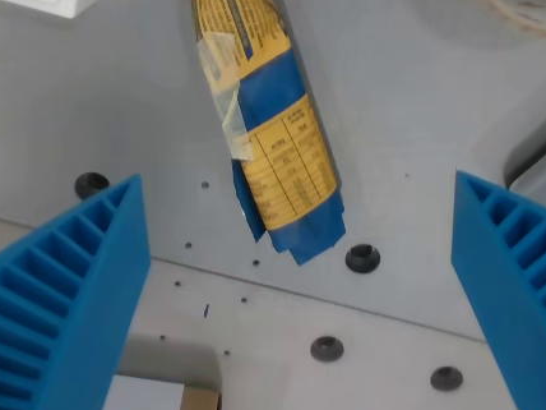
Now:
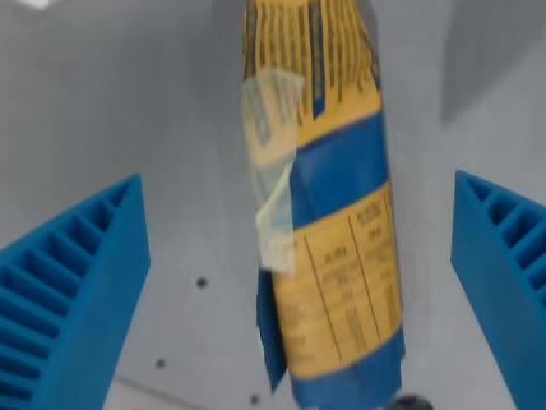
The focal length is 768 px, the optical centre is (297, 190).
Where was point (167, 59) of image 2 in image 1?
[155, 39]
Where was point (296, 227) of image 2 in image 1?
[248, 130]
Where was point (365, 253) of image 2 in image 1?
[298, 141]
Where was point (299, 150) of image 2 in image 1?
[241, 80]
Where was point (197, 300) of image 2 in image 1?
[204, 198]
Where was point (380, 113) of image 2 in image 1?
[292, 50]
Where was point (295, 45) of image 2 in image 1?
[221, 15]
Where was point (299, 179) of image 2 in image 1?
[244, 99]
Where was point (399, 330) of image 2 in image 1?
[336, 192]
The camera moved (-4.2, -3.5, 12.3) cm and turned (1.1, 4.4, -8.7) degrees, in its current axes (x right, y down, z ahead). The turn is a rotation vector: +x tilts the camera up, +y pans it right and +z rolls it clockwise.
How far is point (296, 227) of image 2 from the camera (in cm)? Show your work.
Same point in image 1: (248, 130)
Lens distortion: small
Corrected for the turn = (248, 130) rotated by (-1.1, -4.4, 8.7) degrees = (197, 133)
Disparity in x = 197 - 296 = -99 px
Pixels from centre = 197 - 297 = -100 px
Depth = (focal length * move right - pixels from centre * move ahead) / disparity = (768 * (-4.2) - (-100) * 12.3) / (-99) = (-3225.6 - (-1230)) / (-99) = -1995.6 / (-99) = 20.2 cm
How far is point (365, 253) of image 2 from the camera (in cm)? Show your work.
Same point in image 1: (298, 141)
Lens distortion: small
Corrected for the turn = (298, 141) rotated by (-1.1, -4.4, 8.7) degrees = (245, 152)
Disparity in x = 245 - 365 = -120 px
Pixels from centre = 245 - 297 = -52 px
Depth = (focal length * move right - pixels from centre * move ahead) / disparity = (768 * (-4.2) - (-52) * 12.3) / (-120) = (-3225.6 - (-639.6)) / (-120) = -2586 / (-120) = 21.6 cm
